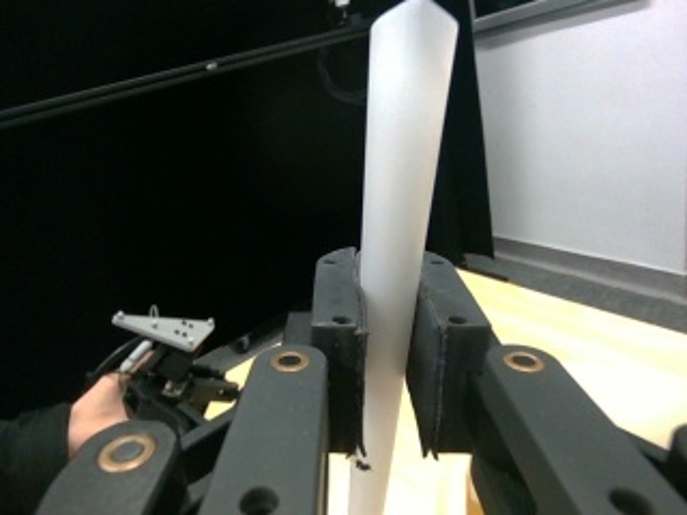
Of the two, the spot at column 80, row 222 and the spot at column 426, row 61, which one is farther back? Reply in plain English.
Of the spot at column 80, row 222 and the spot at column 426, row 61, the one with the larger depth is the spot at column 80, row 222.
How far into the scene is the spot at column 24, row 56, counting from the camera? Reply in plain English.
From where the picture was taken, the spot at column 24, row 56 is about 103.1 centimeters away.
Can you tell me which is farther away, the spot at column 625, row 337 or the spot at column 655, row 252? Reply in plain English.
Of the pair the spot at column 625, row 337 and the spot at column 655, row 252, the one farther out is the spot at column 655, row 252.
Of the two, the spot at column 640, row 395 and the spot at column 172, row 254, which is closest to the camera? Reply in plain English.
Of the two, the spot at column 640, row 395 and the spot at column 172, row 254, the one nearest the camera is the spot at column 640, row 395.
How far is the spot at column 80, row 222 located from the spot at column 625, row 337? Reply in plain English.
Straight-line distance, the spot at column 80, row 222 to the spot at column 625, row 337: 118.3 centimeters.
